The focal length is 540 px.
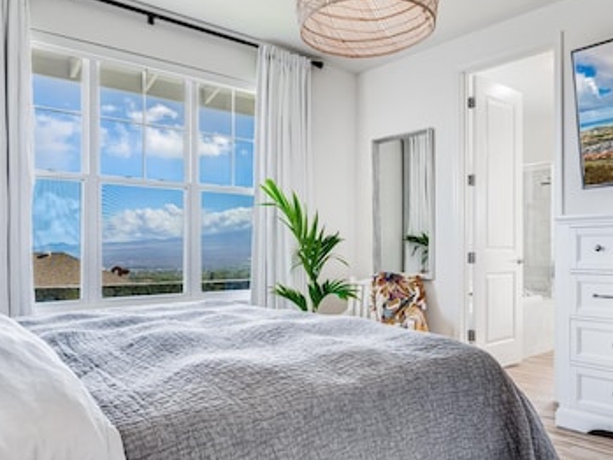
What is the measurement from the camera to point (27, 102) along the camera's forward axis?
10.3ft

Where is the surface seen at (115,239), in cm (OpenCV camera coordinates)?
(-126, 7, 363)

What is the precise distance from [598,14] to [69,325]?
331cm

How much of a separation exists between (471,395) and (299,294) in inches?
109

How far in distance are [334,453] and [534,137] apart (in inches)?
233

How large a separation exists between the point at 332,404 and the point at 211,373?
0.30 metres

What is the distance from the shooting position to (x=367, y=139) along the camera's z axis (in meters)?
4.75

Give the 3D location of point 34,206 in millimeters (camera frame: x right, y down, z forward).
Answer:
(-1642, -137, 3346)

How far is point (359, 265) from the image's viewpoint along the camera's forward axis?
4.75 meters

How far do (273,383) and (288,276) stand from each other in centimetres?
299

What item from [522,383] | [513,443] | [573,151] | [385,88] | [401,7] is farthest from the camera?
[385,88]

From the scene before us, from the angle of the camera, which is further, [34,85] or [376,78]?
[376,78]

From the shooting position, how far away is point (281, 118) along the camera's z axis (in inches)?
167

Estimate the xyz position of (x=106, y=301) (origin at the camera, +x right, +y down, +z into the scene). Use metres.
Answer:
(-1.29, 0.47, 3.53)

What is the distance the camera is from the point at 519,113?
4.53 m

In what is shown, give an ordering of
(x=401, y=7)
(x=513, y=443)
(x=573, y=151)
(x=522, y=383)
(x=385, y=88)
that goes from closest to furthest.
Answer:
(x=513, y=443) → (x=401, y=7) → (x=573, y=151) → (x=522, y=383) → (x=385, y=88)

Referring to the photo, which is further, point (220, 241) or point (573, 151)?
point (220, 241)

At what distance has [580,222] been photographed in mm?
2970

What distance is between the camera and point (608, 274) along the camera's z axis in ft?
9.35

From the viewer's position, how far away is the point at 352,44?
7.43 ft

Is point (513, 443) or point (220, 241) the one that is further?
point (220, 241)

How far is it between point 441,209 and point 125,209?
7.61 feet

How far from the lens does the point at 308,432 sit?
1.15 meters
